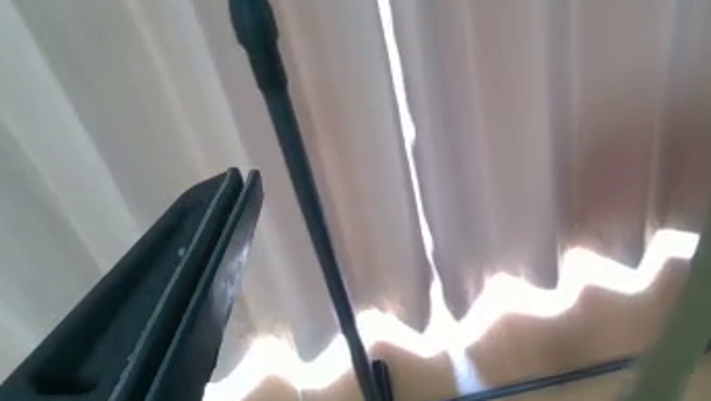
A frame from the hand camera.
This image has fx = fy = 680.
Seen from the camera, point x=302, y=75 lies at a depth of 32.5 in.
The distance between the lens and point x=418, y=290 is 42.3 in.
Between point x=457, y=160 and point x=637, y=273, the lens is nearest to point x=457, y=160.
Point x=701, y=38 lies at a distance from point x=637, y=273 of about 18.6 in.
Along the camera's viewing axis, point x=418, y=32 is 30.5 in out.
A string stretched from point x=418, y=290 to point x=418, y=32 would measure 17.8 in.
